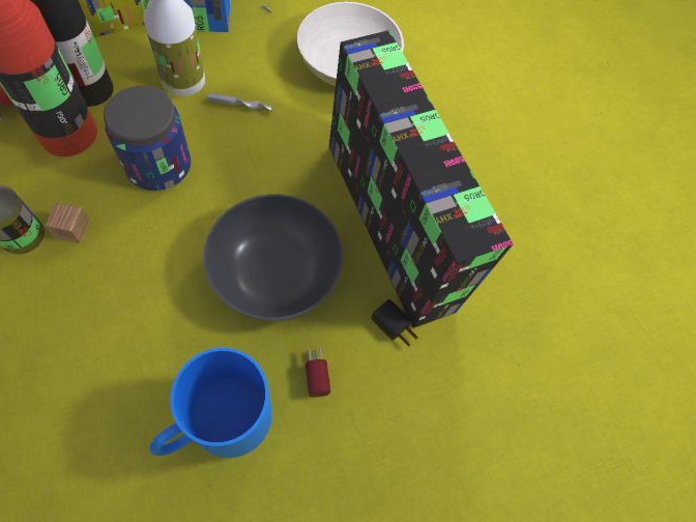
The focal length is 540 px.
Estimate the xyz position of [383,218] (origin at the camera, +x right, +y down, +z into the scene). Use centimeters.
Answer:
(4.1, -4.9, 62.7)

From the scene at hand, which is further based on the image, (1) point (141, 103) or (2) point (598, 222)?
(2) point (598, 222)

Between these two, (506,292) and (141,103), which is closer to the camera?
(141,103)

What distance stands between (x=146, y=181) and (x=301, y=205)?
20.0 centimetres

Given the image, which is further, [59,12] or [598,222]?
[598,222]

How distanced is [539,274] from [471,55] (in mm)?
370

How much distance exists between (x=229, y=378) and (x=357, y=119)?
1.058 feet

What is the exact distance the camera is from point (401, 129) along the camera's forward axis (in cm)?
53.9

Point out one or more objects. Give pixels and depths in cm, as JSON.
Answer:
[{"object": "box", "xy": [410, 181], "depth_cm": 52.2}, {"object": "cube", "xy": [67, 223], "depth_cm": 62.9}, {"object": "jar", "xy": [147, 137], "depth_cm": 60.2}, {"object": "bottle", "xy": [3, 215], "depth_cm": 57.5}]

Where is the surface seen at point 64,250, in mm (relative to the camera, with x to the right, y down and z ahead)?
(-348, -13, 649)

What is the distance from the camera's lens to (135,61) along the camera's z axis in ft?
2.568

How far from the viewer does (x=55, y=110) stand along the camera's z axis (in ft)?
2.070

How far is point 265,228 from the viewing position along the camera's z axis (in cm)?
67.4

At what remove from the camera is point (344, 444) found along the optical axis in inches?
23.14

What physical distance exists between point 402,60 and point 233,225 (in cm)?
26.9

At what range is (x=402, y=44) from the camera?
2.551ft

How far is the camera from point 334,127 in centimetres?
69.9

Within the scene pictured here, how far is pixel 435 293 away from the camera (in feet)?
1.808
